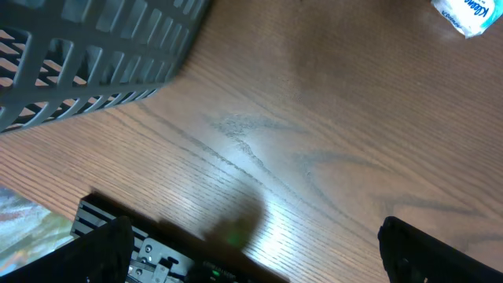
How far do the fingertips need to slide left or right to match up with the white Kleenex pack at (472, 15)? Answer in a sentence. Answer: The lateral move that lines the hand up with the white Kleenex pack at (472, 15) is 20 centimetres right.
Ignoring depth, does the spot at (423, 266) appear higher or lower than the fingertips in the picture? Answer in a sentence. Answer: The spot at (423, 266) is lower in the picture.
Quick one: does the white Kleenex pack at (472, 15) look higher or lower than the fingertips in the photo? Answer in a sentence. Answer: The white Kleenex pack at (472, 15) is higher in the photo.
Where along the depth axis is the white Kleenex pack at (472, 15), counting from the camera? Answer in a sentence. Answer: The camera is separated from the white Kleenex pack at (472, 15) by 23 centimetres.
